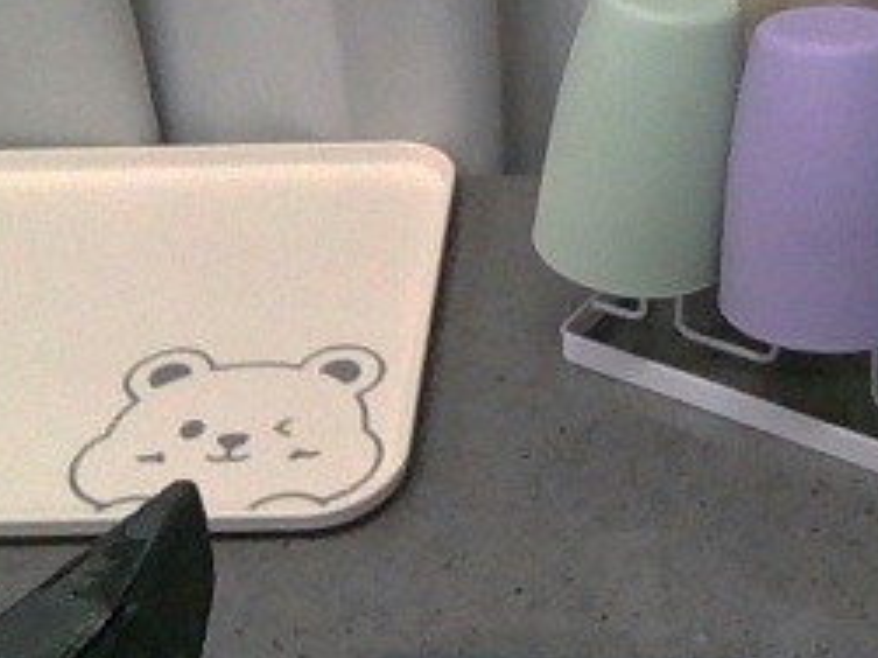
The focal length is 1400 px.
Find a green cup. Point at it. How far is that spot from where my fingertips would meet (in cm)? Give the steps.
Where the fingertips would meet: at (750, 519), depth ≈ 10.0 cm
Green cup: at (627, 222), depth ≈ 50.5 cm
Ahead = object depth − fingertip depth = 50.5 − 10.0 = 40.5 cm
Right of the fingertips ≈ -1.3 cm
Down from the fingertips ≈ -1.7 cm
Straight-line distance = √(ahead² + right² + down²) = √(40.5² + (-1.3)² + (-1.7)²) = 40.6 cm
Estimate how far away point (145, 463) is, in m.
0.526
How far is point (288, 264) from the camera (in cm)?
64.4
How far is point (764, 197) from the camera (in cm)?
47.4
